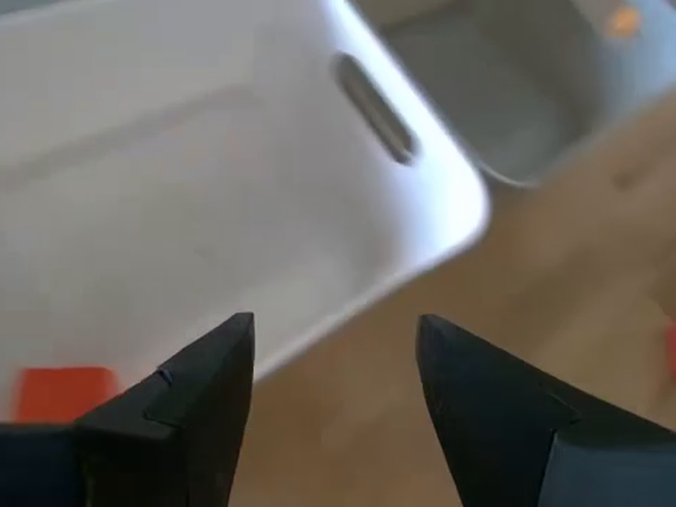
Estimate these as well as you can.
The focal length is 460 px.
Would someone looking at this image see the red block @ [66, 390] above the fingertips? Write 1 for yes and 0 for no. 0
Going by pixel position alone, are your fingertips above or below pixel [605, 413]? above
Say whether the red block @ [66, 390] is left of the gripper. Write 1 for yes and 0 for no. 1
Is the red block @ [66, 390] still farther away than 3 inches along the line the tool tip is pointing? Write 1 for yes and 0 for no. 0
